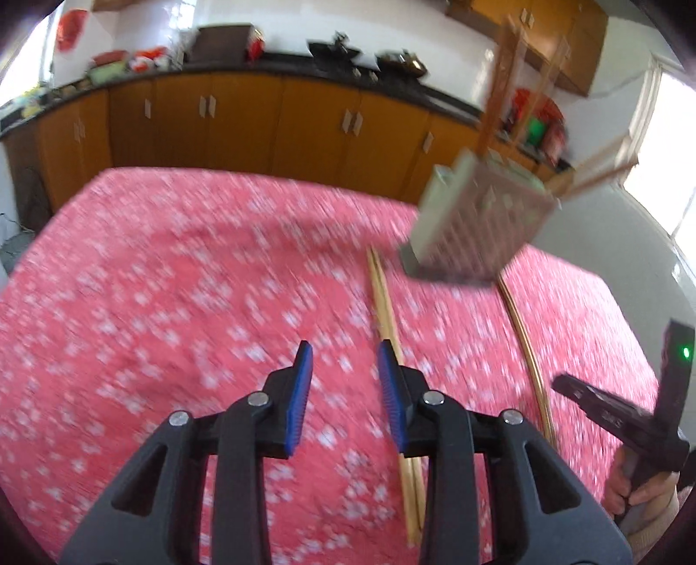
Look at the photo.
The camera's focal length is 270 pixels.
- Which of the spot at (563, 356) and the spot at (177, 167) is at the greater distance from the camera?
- The spot at (177, 167)
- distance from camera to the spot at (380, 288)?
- Roughly 25 centimetres
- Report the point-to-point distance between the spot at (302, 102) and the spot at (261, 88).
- Roughly 23 centimetres
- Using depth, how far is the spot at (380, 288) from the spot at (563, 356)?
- Roughly 27 centimetres
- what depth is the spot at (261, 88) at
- Roughly 101 centimetres
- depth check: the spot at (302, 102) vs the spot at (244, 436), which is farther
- The spot at (302, 102)
